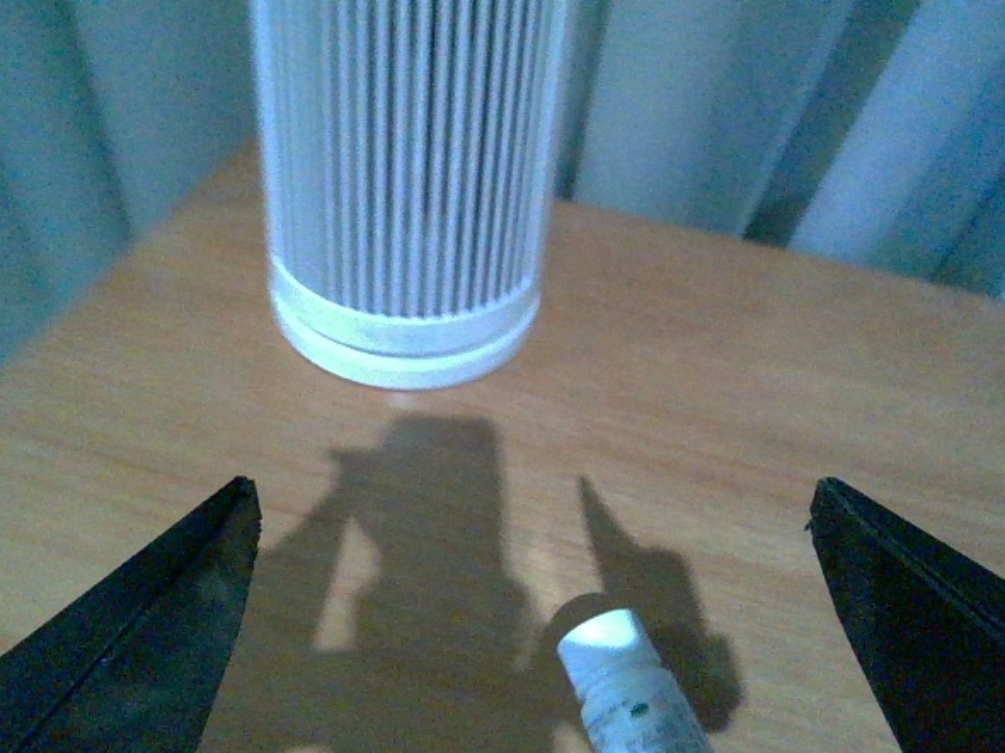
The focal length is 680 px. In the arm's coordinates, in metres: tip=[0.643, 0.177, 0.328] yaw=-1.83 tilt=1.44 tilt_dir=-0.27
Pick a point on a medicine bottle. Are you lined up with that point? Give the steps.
Medicine bottle: pixel (619, 685)
Going straight down, the gripper lands: below the picture
Gap right in the picture ≈ 0.034 m
Gap up in the picture ≈ 0.019 m
Picture right, in the arm's axes = (cos(yaw), sin(yaw)) = (cos(-1.83), sin(-1.83)) = (-0.256, -0.967)
Picture up, in the arm's axes = (-sin(yaw), cos(yaw)) = (0.967, -0.256)
Move = gap right × picture right + gap up × picture up = 0.034 × (-0.256, -0.967) + 0.019 × (0.967, -0.256) = (0.010, -0.038) m
New position = tip + move = (0.643, 0.177) + (0.010, -0.038) = (0.653, 0.139) m
Length of the move = √(0.010² + (-0.038)²) = 0.039 m
Lined up (within 0.02 m)? 0.039 ≥ 0.02, so no
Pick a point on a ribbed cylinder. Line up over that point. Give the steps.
Ribbed cylinder: pixel (407, 157)
Going straight down, the gripper lands: below the picture
Gap right in the picture ≈ -0.030 m
Gap up in the picture ≈ 0.143 m
Picture right, in the arm's axes = (cos(yaw), sin(yaw)) = (cos(-1.83), sin(-1.83)) = (-0.256, -0.967)
Picture up, in the arm's axes = (-sin(yaw), cos(yaw)) = (0.967, -0.256)
Move = gap right × picture right + gap up × picture up = -0.030 × (-0.256, -0.967) + 0.143 × (0.967, -0.256) = (0.146, -0.008) m
New position = tip + move = (0.643, 0.177) + (0.146, -0.008) = (0.789, 0.169) m
Length of the move = √(0.146² + (-0.008)²) = 0.146 m
Already lined up (within 0.02 m)? 0.146 ≥ 0.02, so no
